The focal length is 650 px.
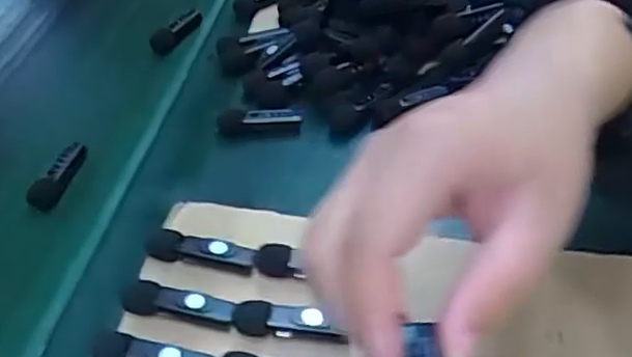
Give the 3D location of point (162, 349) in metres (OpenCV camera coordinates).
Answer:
(-0.080, 0.089, 0.340)

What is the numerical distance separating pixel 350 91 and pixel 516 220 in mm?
326

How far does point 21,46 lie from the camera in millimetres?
670

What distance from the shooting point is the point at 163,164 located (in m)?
0.494

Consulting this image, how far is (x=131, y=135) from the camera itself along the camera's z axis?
612mm

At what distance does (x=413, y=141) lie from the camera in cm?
20.8

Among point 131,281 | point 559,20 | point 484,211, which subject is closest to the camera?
point 484,211

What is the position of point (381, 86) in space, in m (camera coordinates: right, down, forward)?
(0.053, -0.074, 0.525)

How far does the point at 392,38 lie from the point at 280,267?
0.775ft

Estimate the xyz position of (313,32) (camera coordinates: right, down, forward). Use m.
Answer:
(-0.002, -0.123, 0.553)

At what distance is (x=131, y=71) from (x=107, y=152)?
96 millimetres

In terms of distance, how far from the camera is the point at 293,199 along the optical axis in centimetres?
49.1

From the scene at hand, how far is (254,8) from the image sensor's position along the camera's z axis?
0.627 metres

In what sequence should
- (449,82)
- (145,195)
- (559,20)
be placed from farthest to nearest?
(449,82) → (145,195) → (559,20)

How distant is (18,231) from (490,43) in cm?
40.9

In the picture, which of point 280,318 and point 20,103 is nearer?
point 280,318

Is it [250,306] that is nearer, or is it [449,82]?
[250,306]

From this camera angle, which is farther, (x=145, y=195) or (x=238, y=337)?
(x=145, y=195)

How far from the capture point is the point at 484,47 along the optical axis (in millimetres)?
527

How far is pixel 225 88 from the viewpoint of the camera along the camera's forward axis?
54.4cm

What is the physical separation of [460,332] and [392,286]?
0.092 feet

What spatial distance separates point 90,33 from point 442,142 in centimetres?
52.5

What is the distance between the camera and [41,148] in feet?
1.958
